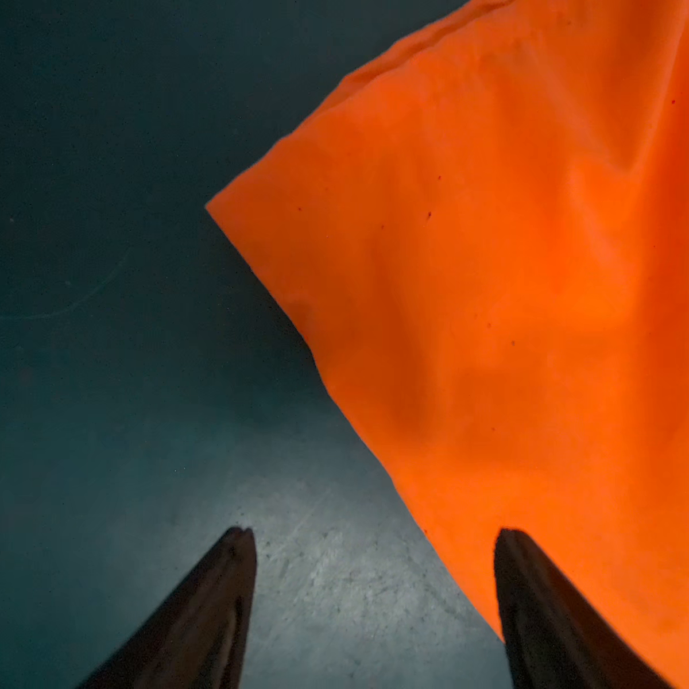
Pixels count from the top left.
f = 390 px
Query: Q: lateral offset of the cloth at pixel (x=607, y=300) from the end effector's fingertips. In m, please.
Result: 0.095 right
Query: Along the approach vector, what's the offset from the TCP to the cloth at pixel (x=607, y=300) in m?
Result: 0.087
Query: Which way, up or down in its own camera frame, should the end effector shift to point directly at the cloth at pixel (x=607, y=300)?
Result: up
